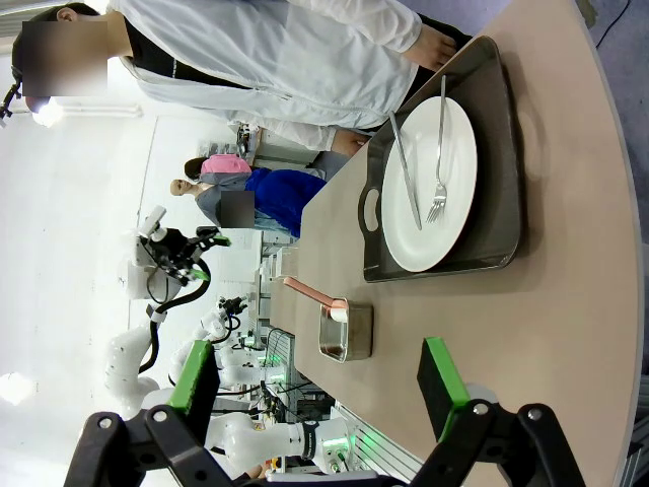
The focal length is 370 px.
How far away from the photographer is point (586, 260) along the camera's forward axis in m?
0.27

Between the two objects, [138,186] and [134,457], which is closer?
[134,457]

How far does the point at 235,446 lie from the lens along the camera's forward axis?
928 mm

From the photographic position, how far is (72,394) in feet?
13.04

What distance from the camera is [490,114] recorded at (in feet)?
1.32

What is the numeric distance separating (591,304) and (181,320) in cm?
512.8

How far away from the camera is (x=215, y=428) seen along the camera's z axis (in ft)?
3.21

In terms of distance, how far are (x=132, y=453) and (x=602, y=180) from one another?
36.5 cm

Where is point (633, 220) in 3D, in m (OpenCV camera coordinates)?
(0.249, -0.024, 0.222)

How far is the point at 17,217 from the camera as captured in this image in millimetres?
3890

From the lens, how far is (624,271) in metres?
0.23

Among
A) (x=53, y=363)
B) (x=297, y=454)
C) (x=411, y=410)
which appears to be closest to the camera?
(x=411, y=410)

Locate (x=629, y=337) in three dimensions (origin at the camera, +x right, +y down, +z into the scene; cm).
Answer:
(24.1, 6.9, 21.4)

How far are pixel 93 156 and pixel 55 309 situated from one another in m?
2.23

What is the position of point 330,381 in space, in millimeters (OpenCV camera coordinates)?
(11, 333, 890)

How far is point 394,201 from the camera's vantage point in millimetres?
612

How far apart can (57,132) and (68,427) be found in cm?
428.2

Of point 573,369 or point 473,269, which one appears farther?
point 473,269

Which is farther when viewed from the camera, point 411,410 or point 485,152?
point 411,410

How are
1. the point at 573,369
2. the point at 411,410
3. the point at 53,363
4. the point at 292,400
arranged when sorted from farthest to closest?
the point at 53,363
the point at 292,400
the point at 411,410
the point at 573,369

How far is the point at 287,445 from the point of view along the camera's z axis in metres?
1.02

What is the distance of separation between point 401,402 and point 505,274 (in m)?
0.30

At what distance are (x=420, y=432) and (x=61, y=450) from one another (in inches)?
226.61
